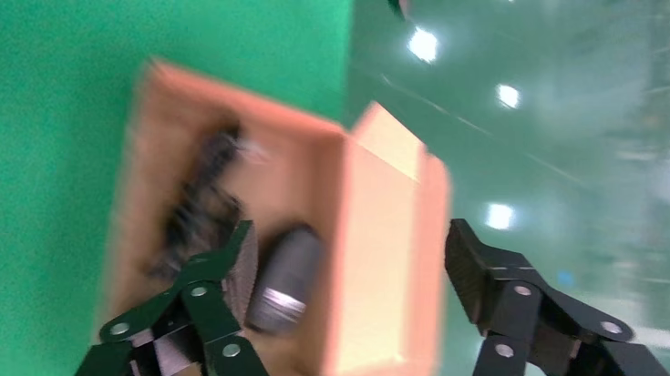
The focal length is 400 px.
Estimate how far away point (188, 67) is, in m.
0.320
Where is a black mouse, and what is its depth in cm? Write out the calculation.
Location: (271, 314)
Endpoints: (269, 332), (305, 225)
Apparent span = √((305 − 269)² + (332 − 225)²) = 113 px
Physical span ≈ 10.0 cm
Depth = focal length × physical span ÷ apparent span = 400 × 10.0 ÷ 113 = 35.4 cm
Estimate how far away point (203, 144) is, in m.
0.318
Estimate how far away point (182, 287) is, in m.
0.112
